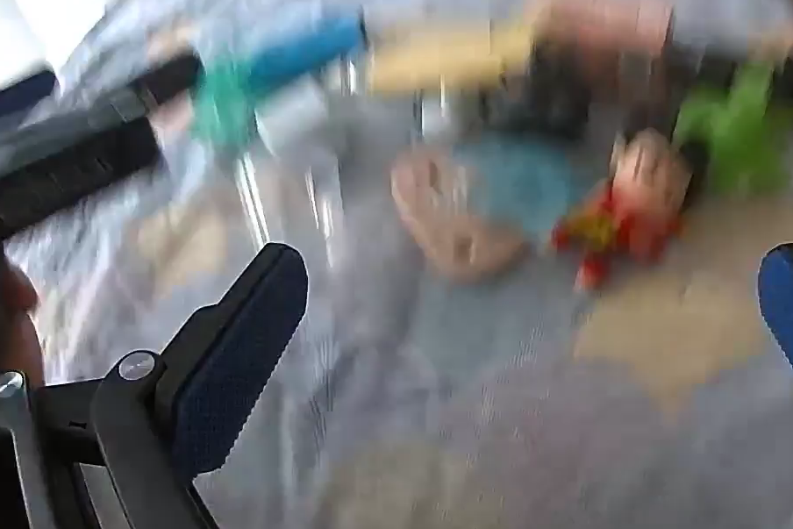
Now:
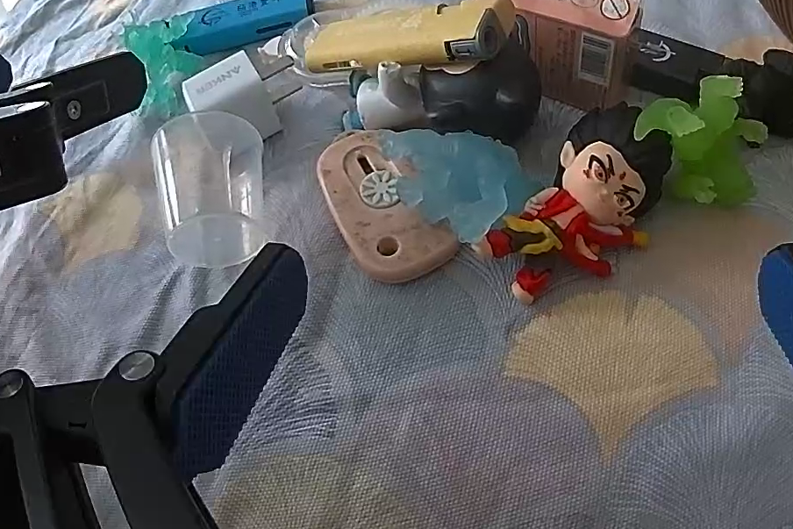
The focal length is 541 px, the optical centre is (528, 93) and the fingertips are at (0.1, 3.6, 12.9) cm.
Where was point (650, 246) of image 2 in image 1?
[698, 231]
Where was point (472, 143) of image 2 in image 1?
[531, 149]
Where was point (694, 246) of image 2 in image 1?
[737, 229]
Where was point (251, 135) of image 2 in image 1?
[326, 157]
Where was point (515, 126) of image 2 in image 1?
[569, 130]
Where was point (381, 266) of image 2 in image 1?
[457, 267]
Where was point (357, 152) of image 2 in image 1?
[427, 165]
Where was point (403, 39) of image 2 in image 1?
[458, 54]
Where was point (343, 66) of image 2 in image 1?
[404, 84]
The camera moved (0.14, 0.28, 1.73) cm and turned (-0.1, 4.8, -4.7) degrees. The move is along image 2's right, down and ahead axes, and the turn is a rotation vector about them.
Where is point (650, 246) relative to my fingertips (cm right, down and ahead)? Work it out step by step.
Same point in image 1: (698, 231)
Lens distortion: too large to triangulate
Depth by eye ≈ 15.7 cm
Right of the camera ≈ 3.7 cm
Down from the camera ≈ 4.7 cm
From the fingertips = (right, down, depth) − fingertips = (3.7, 4.7, 15.7) − (0.1, 3.6, 12.9) = (3.6, 1.1, 2.8) cm
Between the fingers? no
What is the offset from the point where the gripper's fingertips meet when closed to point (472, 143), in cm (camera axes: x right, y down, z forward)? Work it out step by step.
Same point in image 1: (531, 149)
Lens distortion: small
Without the rotation = (531, 149) rotated by (0.1, -4.8, 4.7) degrees = (481, 146)
Parallax in x = 481 − 472 = 9 px, too small to triangulate
Depth by eye ≈ 15.2 cm
Right of the camera = (x − centre x) × depth ÷ focal length = (472 − 528) × 15.2 ÷ 541 = -1.6 cm
Down from the camera = (y − centre y) × depth ÷ focal length = (143 − 93) × 15.2 ÷ 541 = 1.4 cm
From the fingertips = (right, down, depth) − fingertips = (-1.6, 1.4, 15.2) − (0.1, 3.6, 12.9) = (-1.7, -2.2, 2.3) cm
Between the fingers? no
